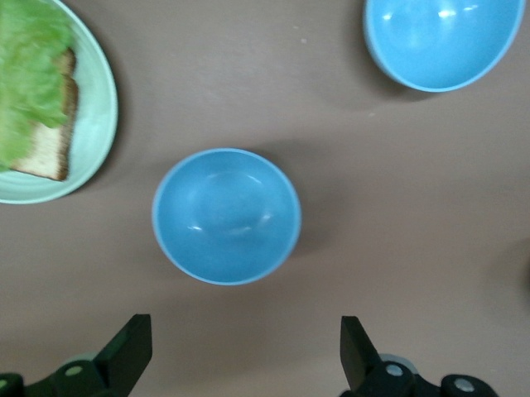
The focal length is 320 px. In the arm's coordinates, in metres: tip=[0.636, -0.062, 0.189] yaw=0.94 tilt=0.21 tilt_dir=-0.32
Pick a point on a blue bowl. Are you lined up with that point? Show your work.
Blue bowl: pixel (227, 214)
Going straight down, the gripper lands at: (246, 212)
Gap right in the picture ≈ -0.020 m
Gap up in the picture ≈ -0.003 m
Picture right, in the arm's axes = (cos(yaw), sin(yaw)) = (cos(0.94), sin(0.94)) = (0.590, 0.808)
Picture up, in the arm's axes = (-sin(yaw), cos(yaw)) = (-0.808, 0.590)
Move = gap right * picture right + gap up * picture up = -0.020 * (0.590, 0.808) + (-0.003) * (-0.808, 0.590) = (-0.009, -0.018) m
New position = tip + move = (0.636, -0.062) + (-0.009, -0.018) = (0.627, -0.080) m
Length of the move = sqrt((-0.009)^2 + (-0.018)^2) = 0.02012 m
Lined up (within 0.02 m)? 0.02012 >= 0.02, so no
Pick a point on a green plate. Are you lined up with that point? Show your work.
Green plate: pixel (96, 120)
Going straight down, the gripper lands at: (246, 212)
Gap right in the picture ≈ -0.142 m
Gap up in the picture ≈ 0.097 m
Picture right, in the arm's axes = (cos(yaw), sin(yaw)) = (cos(0.94), sin(0.94)) = (0.590, 0.808)
Picture up, in the arm's axes = (-sin(yaw), cos(yaw)) = (-0.808, 0.590)
Move = gap right * picture right + gap up * picture up = -0.142 * (0.590, 0.808) + 0.097 * (-0.808, 0.590) = (-0.162, -0.058) m
New position = tip + move = (0.636, -0.062) + (-0.162, -0.058) = (0.474, -0.120) m
Length of the move = sqrt((-0.162)^2 + (-0.058)^2) = 0.172 m
Lined up (within 0.02 m)? 0.172 >= 0.02, so no
